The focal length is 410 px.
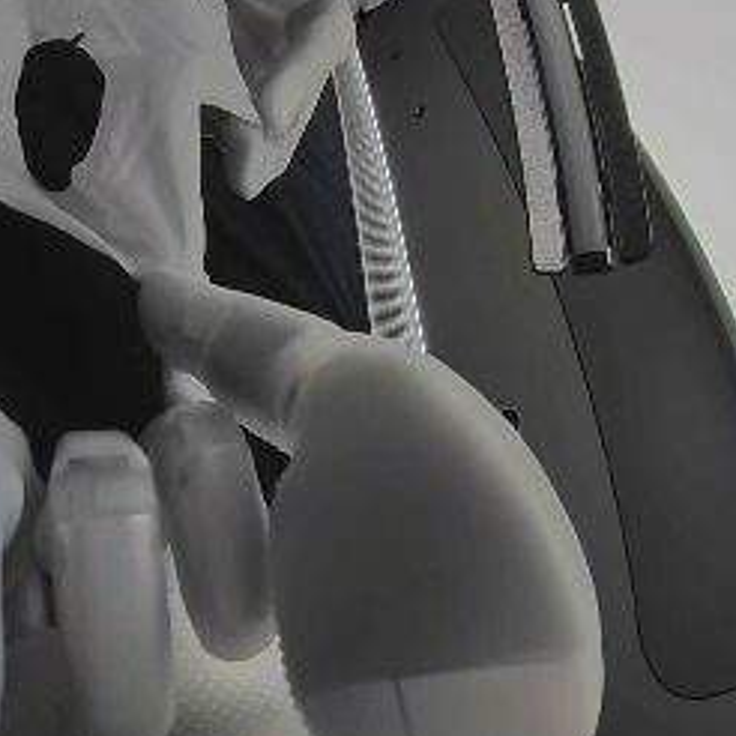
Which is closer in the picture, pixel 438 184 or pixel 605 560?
pixel 605 560

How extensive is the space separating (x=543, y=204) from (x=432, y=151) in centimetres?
142.9

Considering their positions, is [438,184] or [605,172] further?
[438,184]

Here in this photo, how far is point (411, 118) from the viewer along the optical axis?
1.825m

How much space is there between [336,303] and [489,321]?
550mm

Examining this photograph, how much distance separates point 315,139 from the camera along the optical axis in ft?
5.485

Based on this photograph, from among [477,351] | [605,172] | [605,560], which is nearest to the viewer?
[605,172]

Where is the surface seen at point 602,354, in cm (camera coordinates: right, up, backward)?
(72.4, 3.9, -115.4)

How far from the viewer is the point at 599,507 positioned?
1078mm

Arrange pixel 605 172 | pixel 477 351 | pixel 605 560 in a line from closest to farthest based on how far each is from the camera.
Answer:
pixel 605 172 < pixel 605 560 < pixel 477 351

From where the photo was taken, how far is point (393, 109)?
189.6 centimetres

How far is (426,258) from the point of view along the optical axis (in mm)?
1612

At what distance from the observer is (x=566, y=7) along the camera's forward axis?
0.412 metres

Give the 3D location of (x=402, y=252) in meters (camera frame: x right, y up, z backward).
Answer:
(0.150, 0.382, -1.671)

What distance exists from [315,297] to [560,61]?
102.0 centimetres

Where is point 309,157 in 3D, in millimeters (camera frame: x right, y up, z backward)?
(-217, 699, -1569)

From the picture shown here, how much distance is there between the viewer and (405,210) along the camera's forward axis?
1717 millimetres

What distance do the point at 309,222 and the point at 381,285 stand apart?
15.77 inches

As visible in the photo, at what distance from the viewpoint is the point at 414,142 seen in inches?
70.25

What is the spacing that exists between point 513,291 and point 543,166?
1007 millimetres

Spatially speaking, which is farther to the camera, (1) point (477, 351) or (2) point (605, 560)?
(1) point (477, 351)

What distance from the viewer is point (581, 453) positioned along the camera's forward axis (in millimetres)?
1146

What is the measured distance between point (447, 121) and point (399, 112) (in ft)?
0.920
